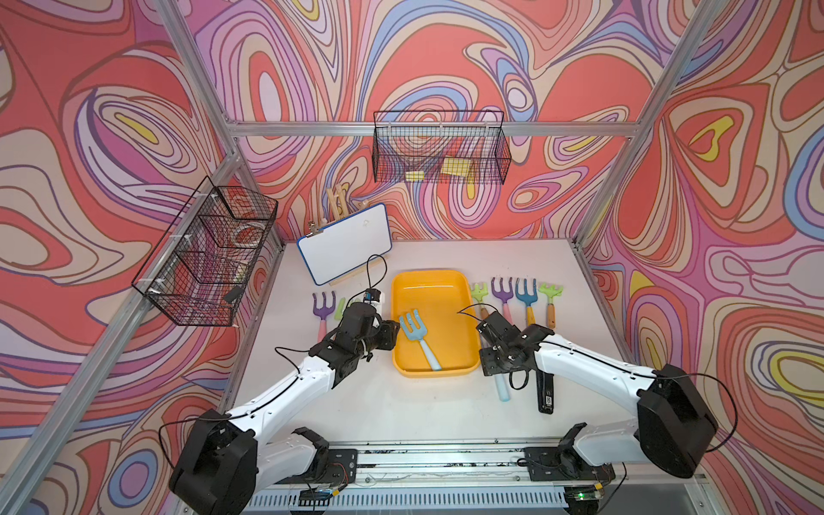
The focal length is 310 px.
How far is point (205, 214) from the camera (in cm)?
79.3
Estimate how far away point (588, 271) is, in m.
1.19
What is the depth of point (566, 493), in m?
0.72
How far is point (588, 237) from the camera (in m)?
1.22
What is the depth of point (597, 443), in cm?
58.4
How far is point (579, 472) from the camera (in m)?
0.66
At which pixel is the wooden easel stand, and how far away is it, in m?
(337, 206), 0.928 m
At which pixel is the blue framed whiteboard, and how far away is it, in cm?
(334, 250), 93.3 cm
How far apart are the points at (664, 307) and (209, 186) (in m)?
1.24
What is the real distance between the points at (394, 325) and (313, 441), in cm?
29.7
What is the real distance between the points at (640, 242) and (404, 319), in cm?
73.9
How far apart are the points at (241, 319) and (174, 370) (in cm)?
29.0
